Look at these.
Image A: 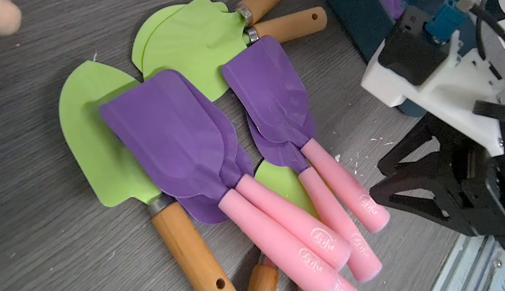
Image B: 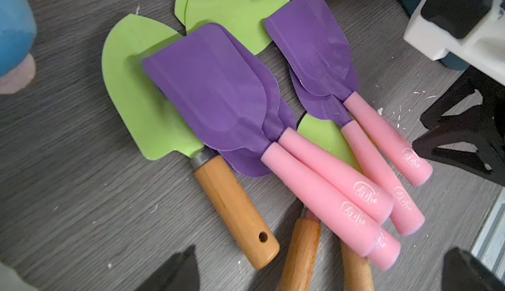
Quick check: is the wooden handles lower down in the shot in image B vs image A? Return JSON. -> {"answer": "no"}
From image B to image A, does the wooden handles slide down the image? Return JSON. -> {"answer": "yes"}
